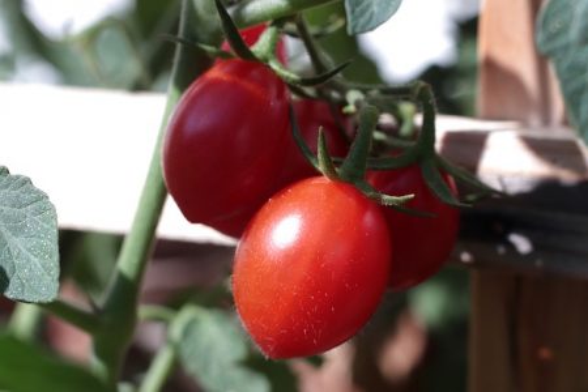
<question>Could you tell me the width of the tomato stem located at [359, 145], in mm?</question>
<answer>4</answer>
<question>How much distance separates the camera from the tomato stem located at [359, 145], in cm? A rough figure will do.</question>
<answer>33</answer>
